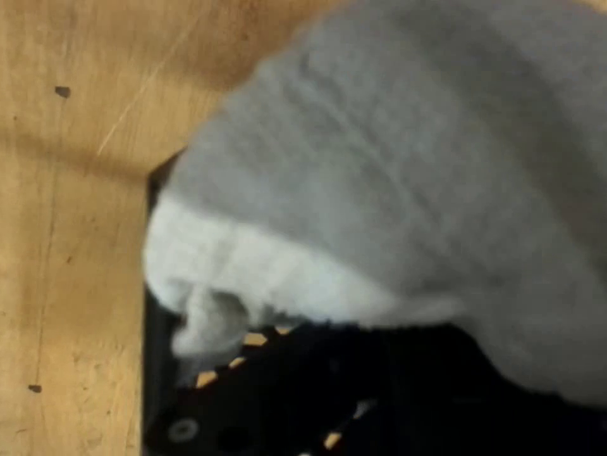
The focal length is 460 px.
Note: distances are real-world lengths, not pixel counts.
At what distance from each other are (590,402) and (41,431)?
0.895 ft

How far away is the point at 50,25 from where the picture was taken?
7.68 inches

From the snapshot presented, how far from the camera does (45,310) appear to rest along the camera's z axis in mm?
234

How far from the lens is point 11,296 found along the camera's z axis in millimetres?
231

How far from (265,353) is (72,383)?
0.608 feet

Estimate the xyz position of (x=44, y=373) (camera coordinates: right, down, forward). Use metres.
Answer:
(-0.134, 0.075, 0.245)

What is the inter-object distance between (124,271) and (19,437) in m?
0.116

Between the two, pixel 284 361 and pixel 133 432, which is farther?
pixel 133 432

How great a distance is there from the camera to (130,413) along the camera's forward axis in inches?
10.04

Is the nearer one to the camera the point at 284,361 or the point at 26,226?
the point at 284,361

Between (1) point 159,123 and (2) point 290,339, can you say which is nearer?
(2) point 290,339

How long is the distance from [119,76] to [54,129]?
38 millimetres

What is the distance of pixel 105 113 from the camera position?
207mm

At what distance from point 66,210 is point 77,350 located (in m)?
0.074

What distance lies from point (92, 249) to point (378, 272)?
0.601 feet

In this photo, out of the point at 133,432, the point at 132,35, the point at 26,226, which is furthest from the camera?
the point at 133,432

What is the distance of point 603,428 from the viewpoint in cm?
7.4

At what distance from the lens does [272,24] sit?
0.649 feet

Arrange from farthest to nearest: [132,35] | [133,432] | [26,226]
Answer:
[133,432] → [26,226] → [132,35]

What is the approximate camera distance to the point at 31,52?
0.198 m

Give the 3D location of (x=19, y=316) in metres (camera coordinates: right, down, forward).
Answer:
(-0.140, 0.044, 0.235)

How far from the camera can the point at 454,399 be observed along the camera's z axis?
0.087 m

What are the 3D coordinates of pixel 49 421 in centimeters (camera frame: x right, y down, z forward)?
(-13.6, 10.4, 25.4)
